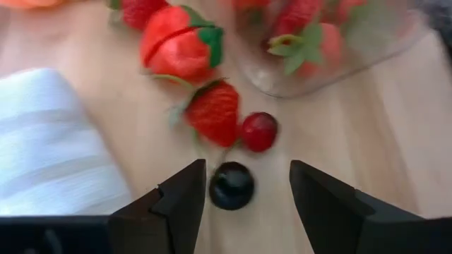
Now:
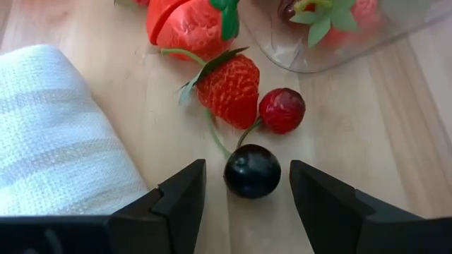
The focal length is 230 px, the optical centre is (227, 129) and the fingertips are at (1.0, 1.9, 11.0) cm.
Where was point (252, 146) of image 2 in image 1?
[232, 163]
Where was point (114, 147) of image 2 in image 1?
[106, 163]
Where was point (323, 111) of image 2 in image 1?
[296, 132]
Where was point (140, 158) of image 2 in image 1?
[129, 172]
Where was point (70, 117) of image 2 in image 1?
[68, 135]
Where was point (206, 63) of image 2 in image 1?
[194, 89]
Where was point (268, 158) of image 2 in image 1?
[246, 174]
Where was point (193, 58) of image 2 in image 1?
[182, 83]
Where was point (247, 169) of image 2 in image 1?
[227, 184]
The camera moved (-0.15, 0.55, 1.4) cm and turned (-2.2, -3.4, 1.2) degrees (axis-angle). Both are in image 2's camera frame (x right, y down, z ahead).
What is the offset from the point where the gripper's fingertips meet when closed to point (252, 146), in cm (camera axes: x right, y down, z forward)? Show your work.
Match in image 1: (232, 163)
Lens distortion: small
Without the rotation = (232, 163) rotated by (2.2, 3.4, -1.2) degrees = (246, 154)
Parallax in y = 154 − 146 = 8 px, too small to triangulate
Depth ≈ 10.7 cm
Right of the camera = (x − centre x) × depth ÷ focal length = (252 − 227) × 10.7 ÷ 230 = 1.2 cm
Down from the camera = (y − centre y) × depth ÷ focal length = (146 − 129) × 10.7 ÷ 230 = 0.8 cm
From the fingertips = (right, down, depth) − fingertips = (1.2, 0.8, 10.7) − (1.0, 1.9, 11.0) = (0.2, -1.1, -0.3) cm
Is that point where the fingertips would close? maybe
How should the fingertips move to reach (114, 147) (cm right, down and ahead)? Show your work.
Match in image 1: (106, 163)
Lens distortion: small
Without the rotation = (106, 163) rotated by (2.2, 3.4, -1.2) degrees = (124, 155)
Parallax in x = 124 − 114 = 10 px
Pixels from centre = 124 − 227 = -103 px
Depth = (focal length × move right − pixels from centre × move ahead) ÷ parallax = (230 × (-0.15) − (-103) × 1.4) ÷ 10 = (-34.5 − (-144.2)) ÷ 10 = 109.7 ÷ 10 = 11.0 cm
Right of the camera = (x − centre x) × depth ÷ focal length = (114 − 227) × 11.0 ÷ 230 = -5.4 cm
Down from the camera = (y − centre y) × depth ÷ focal length = (147 − 129) × 11.0 ÷ 230 = 0.9 cm
From the fingertips = (right, down, depth) − fingertips = (-5.4, 0.9, 11.0) − (1.0, 1.9, 11.0) = (-6.4, -1.0, 0.0) cm
Is that point where the fingertips would close? no
